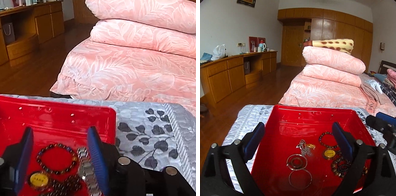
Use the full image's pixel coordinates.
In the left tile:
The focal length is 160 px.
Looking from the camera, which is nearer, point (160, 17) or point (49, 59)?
point (160, 17)

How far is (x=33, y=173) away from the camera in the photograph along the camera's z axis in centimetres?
21.3

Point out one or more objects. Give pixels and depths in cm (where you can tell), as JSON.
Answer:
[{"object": "bumpy silver quilt", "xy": [153, 136], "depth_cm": 29.0}, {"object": "dark bead bracelet", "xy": [57, 158]}, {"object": "silver link band", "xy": [86, 173]}]

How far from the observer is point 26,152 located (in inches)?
3.40

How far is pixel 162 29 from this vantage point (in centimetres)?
73.5

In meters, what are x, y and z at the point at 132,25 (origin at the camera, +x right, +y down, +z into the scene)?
(0.190, -0.356, 0.762)

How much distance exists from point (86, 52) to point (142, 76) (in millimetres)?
299

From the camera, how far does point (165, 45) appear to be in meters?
0.75

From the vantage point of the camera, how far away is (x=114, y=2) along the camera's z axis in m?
0.71

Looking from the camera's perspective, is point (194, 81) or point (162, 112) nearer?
point (162, 112)

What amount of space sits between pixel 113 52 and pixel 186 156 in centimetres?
62.9

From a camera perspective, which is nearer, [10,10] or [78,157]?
[78,157]

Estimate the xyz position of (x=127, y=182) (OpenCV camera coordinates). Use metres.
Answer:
(0.015, 0.036, 0.064)

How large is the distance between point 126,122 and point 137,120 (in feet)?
0.07

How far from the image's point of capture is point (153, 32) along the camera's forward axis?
74.6cm

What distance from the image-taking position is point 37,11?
1941 mm

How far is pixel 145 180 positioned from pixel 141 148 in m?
0.21

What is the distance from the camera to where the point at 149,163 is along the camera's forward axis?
0.24 m
